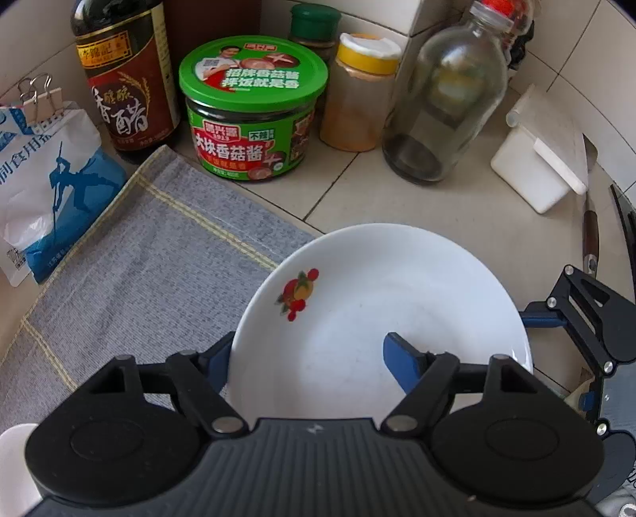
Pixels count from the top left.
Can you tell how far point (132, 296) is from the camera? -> 160 mm
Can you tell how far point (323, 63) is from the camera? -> 172 mm
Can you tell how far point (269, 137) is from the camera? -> 173 mm
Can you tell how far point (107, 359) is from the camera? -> 140 mm
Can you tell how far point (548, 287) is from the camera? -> 208 mm
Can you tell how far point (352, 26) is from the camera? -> 184 mm
